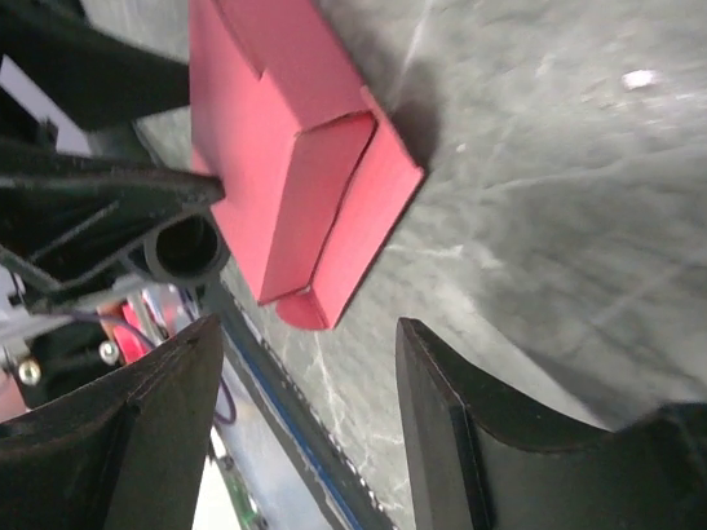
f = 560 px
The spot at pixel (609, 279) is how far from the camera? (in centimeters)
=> It's roughly 11.2 cm from the lens.
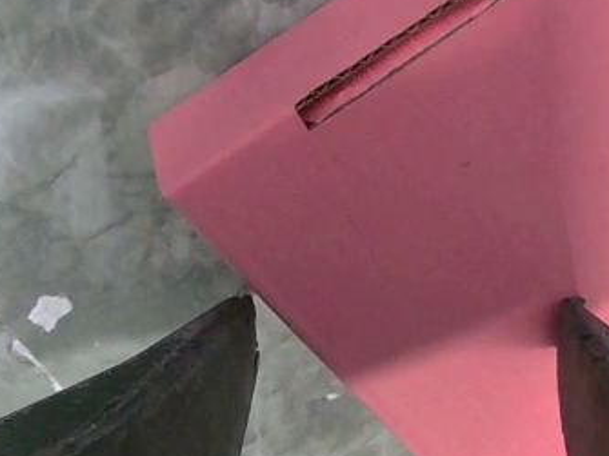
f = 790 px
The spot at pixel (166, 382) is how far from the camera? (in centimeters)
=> It's roughly 10.7 cm from the lens.
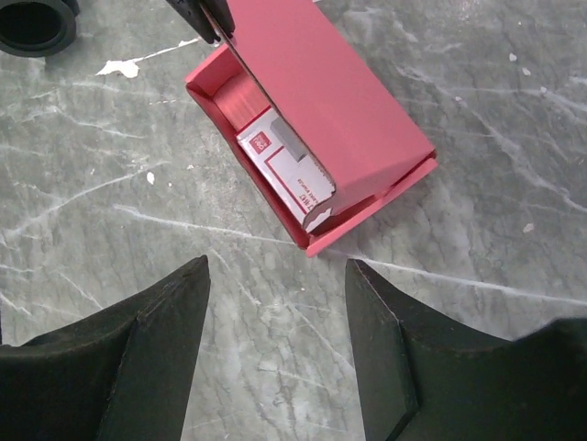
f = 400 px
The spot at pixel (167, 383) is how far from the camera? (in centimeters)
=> It's roughly 9.8 cm from the lens.
